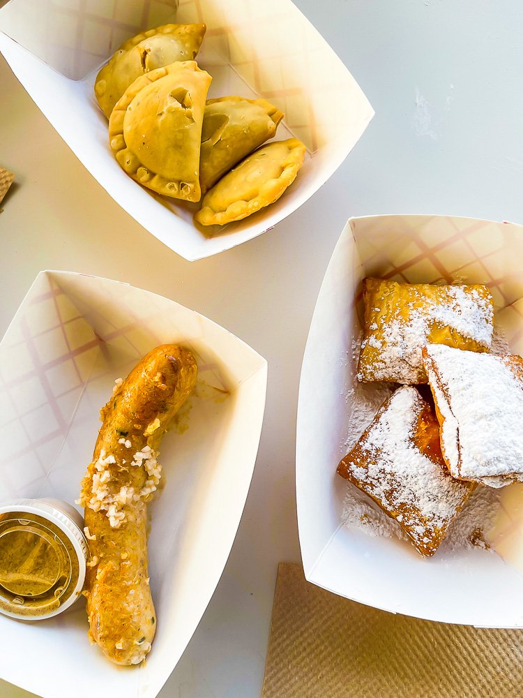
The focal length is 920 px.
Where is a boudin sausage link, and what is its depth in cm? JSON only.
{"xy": [127, 500], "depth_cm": 50.1}
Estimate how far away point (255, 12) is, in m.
0.518
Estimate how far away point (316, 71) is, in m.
0.515
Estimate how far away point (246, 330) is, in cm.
55.3
